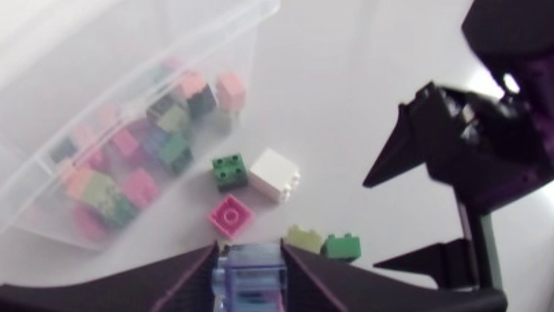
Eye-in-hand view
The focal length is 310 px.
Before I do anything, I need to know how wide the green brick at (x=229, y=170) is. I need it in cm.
3.3 centimetres
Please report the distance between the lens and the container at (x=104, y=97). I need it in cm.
16.2 centimetres
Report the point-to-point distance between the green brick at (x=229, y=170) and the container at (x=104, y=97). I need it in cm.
17.1 centimetres
